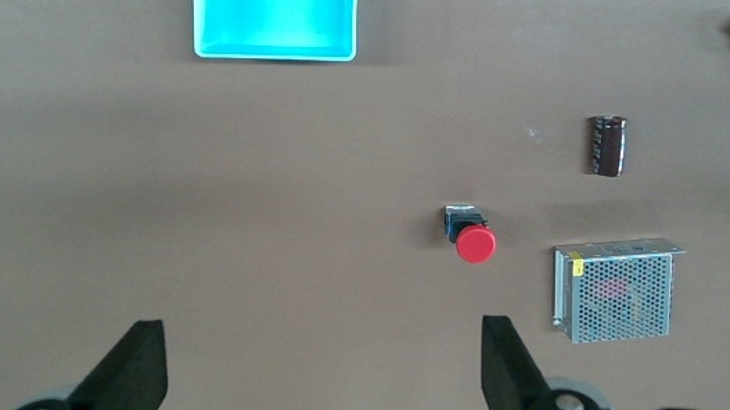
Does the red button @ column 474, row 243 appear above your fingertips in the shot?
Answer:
Yes.
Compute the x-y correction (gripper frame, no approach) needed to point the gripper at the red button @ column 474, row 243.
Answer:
Right 11.9 centimeters, down 7.9 centimeters.
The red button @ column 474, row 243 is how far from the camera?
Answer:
51.6 centimeters.
